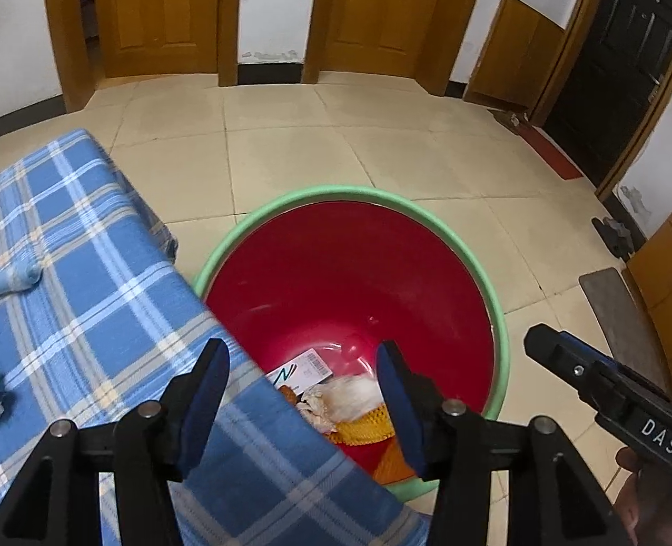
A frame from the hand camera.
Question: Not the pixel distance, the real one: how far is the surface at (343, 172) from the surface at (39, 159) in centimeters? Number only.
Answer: 103.3

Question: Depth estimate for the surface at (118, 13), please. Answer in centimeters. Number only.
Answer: 106.4

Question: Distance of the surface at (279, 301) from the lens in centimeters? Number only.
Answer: 36.5

